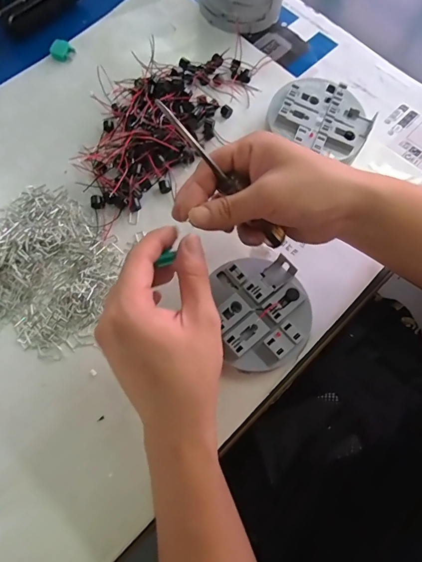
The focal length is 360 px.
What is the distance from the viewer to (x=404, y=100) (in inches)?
16.91

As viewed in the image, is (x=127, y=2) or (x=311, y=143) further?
(x=127, y=2)

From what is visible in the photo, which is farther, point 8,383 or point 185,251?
point 8,383

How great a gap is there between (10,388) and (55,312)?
0.244 feet

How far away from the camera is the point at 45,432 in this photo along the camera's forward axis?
302 mm

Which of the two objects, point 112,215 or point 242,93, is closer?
point 112,215

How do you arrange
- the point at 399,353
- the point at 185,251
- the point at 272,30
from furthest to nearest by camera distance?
the point at 399,353, the point at 272,30, the point at 185,251

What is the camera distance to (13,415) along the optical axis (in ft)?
1.007

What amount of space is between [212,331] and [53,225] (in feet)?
0.686

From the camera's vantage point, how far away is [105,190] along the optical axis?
368 millimetres

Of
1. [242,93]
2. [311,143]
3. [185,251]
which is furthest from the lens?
[242,93]

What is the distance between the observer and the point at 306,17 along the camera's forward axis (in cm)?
46.2

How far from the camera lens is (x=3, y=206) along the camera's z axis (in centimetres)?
36.8

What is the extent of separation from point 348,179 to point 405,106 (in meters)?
0.254

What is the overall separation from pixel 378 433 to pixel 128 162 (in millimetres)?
385

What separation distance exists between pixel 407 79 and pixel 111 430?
1.632 ft

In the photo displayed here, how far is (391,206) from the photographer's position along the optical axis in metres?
0.255

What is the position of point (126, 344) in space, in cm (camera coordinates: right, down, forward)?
(-5.2, 3.8, 22.2)

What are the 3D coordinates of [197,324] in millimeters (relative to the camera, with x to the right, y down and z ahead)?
(-9, 28, 235)

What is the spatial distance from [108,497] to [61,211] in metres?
0.261

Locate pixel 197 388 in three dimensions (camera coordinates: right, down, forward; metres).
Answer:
(-0.008, 0.066, 0.221)

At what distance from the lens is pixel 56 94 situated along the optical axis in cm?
40.6

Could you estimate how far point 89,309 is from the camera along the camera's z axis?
33.4cm
